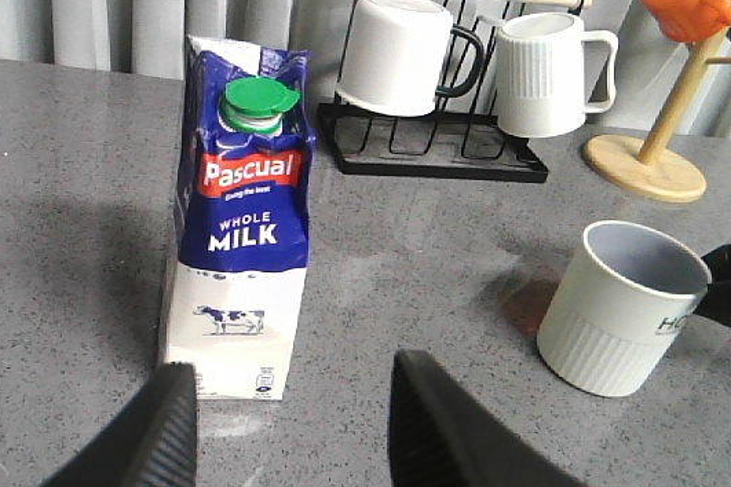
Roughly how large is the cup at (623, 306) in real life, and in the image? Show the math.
Real size ≈ 11.8 cm
Edges: (585, 390), (658, 231)
Apparent size = √((658 - 585)² + (390 - 231)²) = 175 px
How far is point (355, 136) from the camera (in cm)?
72.4
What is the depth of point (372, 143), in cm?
71.4
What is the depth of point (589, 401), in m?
0.459
